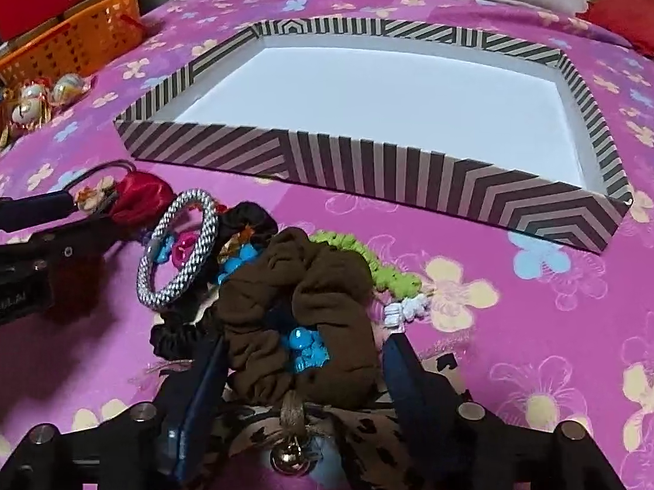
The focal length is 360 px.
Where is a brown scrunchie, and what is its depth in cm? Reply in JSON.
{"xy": [330, 285], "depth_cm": 11.5}
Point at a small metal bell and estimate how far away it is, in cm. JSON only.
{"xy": [288, 456], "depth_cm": 10.6}
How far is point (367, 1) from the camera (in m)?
0.505
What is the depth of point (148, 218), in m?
0.189
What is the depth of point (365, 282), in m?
0.123
